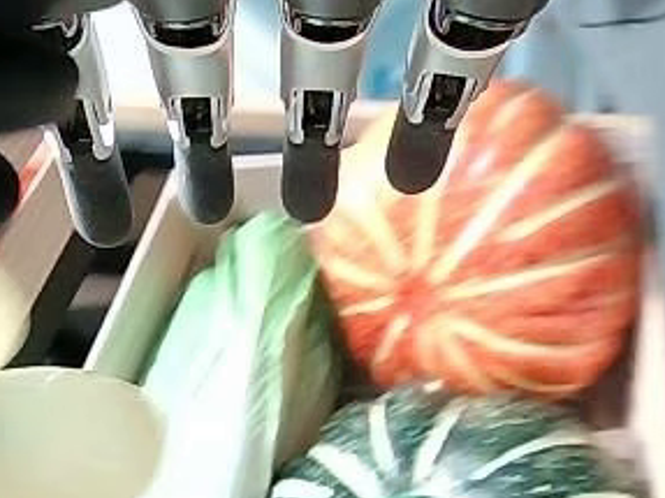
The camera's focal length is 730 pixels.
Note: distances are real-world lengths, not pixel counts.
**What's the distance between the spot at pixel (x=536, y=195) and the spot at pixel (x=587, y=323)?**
8.3 centimeters

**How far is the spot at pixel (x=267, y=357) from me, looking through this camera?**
46.3 centimeters

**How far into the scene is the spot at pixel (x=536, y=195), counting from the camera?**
44.6 centimeters

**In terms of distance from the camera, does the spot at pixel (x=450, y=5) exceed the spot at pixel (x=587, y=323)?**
no

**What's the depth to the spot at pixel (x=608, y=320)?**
46.3 centimeters

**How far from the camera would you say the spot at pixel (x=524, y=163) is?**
45.1 centimeters

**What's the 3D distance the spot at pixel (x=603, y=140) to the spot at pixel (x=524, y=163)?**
5.2 centimeters

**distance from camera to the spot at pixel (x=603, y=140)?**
46.8 centimeters

